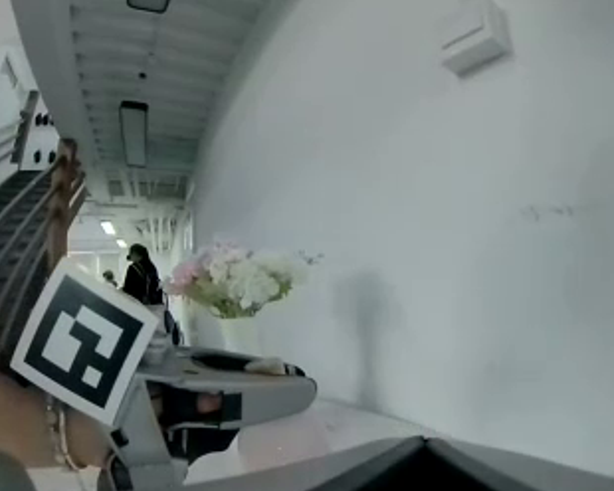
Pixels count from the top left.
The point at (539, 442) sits 22.5 cm from the camera.
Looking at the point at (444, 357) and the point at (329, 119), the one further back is the point at (329, 119).
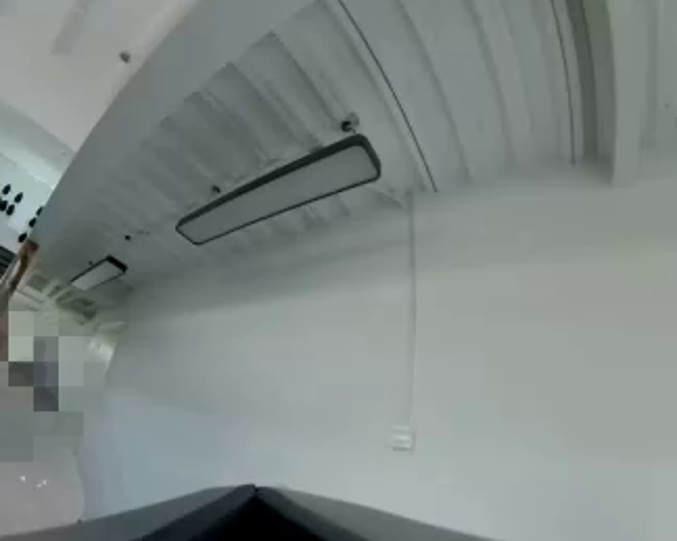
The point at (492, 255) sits 144.0 cm from the camera.
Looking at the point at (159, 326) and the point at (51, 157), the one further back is the point at (51, 157).
